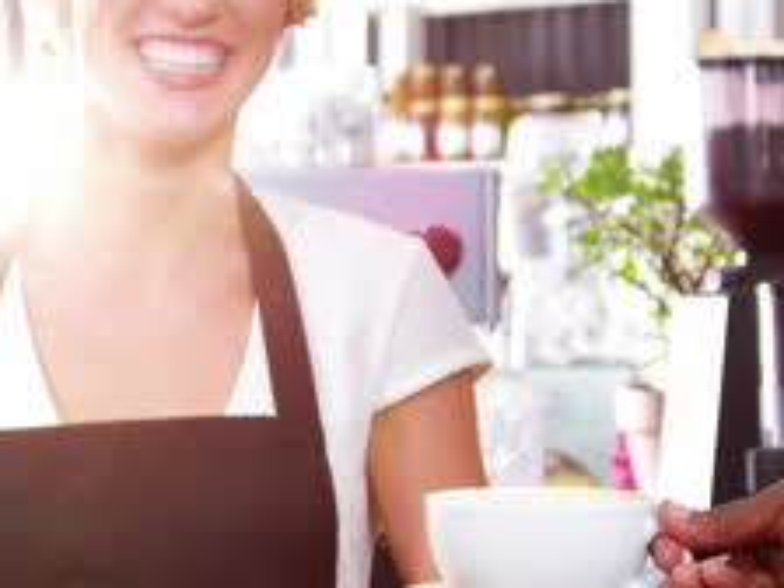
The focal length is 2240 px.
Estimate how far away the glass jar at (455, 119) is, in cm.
618.9
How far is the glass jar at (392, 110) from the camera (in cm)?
625.4
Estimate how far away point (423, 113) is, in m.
6.246
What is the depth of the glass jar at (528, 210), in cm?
307.8
